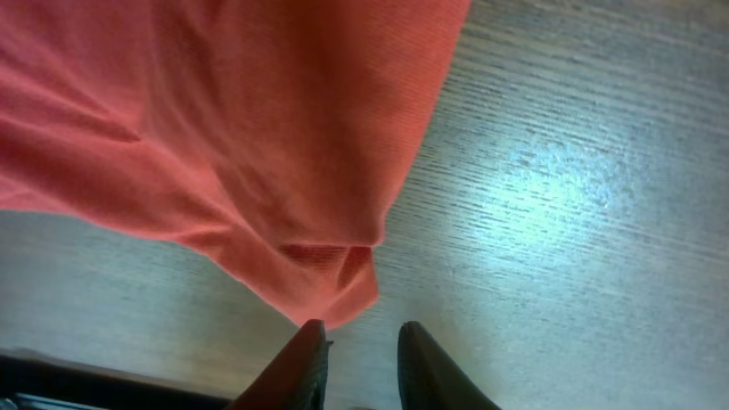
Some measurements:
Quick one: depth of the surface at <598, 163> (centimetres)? 12.3
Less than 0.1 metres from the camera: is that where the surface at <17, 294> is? nope
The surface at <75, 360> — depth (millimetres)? 273
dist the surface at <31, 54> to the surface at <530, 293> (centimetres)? 19.7
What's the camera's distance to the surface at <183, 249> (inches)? 6.9
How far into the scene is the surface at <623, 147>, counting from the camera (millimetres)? 118
